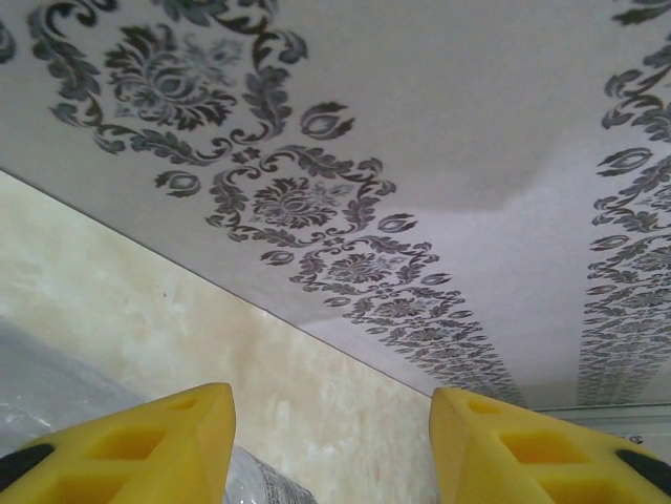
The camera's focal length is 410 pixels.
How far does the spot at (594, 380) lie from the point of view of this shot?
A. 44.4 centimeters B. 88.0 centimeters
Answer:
A
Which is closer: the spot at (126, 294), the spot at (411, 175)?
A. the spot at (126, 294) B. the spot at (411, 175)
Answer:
B
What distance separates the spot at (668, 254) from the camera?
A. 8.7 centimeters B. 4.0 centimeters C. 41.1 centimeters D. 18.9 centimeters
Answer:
D
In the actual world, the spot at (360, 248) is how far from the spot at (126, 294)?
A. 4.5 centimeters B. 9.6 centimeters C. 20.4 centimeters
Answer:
B
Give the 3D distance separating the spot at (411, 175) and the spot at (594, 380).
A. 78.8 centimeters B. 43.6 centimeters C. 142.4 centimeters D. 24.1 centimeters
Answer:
B
